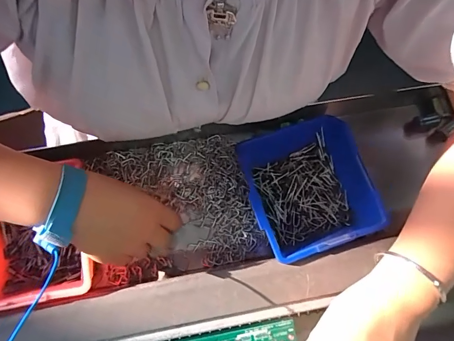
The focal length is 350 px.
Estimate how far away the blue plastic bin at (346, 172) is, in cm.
36.8
